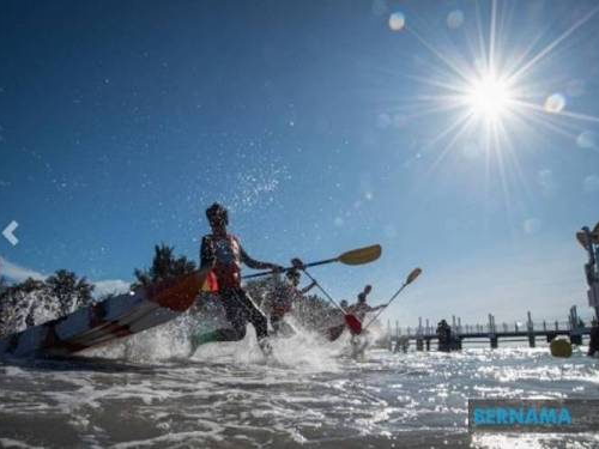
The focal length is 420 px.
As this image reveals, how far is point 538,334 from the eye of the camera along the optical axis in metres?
37.9

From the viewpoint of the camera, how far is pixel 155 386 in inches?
158

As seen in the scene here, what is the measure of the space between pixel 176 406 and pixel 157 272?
32.6m

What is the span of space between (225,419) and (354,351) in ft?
34.1

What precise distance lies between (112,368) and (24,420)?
3079 mm

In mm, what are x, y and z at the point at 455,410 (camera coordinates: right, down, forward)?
(1144, 1360, 3043)

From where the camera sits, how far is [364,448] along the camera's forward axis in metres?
2.07

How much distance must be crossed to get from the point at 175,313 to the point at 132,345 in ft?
7.36

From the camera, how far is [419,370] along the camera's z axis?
21.7 feet

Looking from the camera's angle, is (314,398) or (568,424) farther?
(314,398)

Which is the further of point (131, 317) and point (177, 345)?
point (177, 345)

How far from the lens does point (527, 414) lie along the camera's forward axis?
2818mm

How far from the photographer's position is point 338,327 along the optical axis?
1302 centimetres

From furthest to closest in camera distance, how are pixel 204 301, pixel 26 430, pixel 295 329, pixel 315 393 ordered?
pixel 295 329, pixel 204 301, pixel 315 393, pixel 26 430

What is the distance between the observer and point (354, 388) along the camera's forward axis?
421 cm

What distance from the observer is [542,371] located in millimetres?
6203

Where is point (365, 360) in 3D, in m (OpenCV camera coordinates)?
(1.57, 3.22, 9.88)

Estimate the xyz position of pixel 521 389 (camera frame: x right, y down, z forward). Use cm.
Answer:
(216, 161, 402)

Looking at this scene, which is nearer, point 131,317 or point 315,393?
point 315,393

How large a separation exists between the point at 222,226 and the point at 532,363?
6958mm

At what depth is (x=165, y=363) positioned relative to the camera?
655 cm

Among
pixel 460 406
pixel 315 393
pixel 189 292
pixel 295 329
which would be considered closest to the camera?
pixel 460 406

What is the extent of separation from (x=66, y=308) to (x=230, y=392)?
1709 centimetres
